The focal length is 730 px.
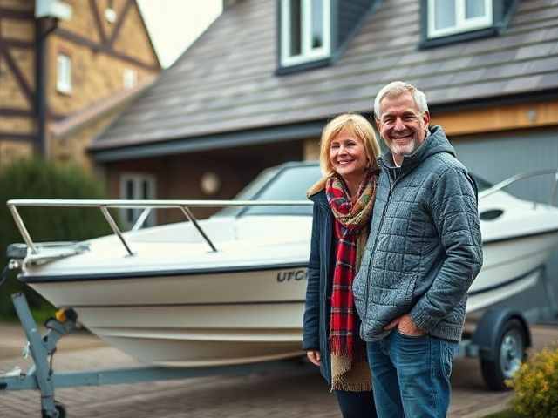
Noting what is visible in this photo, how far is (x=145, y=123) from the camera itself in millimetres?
13856

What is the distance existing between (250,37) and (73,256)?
398 inches

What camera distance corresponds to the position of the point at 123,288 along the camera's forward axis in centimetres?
478

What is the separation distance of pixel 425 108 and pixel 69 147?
40.2 ft

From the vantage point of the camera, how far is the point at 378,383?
9.31 feet

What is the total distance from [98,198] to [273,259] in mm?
7003

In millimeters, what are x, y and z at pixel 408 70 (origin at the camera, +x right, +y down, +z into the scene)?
(1814, -1949, 10221)

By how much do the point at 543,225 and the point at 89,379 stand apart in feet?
14.7

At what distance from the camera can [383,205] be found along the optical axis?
2.83m

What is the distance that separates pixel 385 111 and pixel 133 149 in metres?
11.3

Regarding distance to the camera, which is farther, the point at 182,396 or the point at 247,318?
the point at 182,396

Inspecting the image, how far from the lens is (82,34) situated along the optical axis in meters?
15.3

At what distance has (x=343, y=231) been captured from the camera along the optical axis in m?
3.06

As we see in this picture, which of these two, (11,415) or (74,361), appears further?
(74,361)

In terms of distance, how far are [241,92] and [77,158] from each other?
386 centimetres

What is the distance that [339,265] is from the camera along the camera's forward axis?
304 centimetres

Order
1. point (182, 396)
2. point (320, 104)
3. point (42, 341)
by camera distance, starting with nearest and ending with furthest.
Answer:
point (42, 341), point (182, 396), point (320, 104)

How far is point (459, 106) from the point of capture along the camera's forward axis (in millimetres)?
9214

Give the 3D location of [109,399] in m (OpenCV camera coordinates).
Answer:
(-1.38, 1.55, 5.95)

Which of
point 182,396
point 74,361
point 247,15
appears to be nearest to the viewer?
point 182,396

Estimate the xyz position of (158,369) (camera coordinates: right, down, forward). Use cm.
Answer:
(-86, 115, 520)

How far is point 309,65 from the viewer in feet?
38.9

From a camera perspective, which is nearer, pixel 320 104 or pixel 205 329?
pixel 205 329
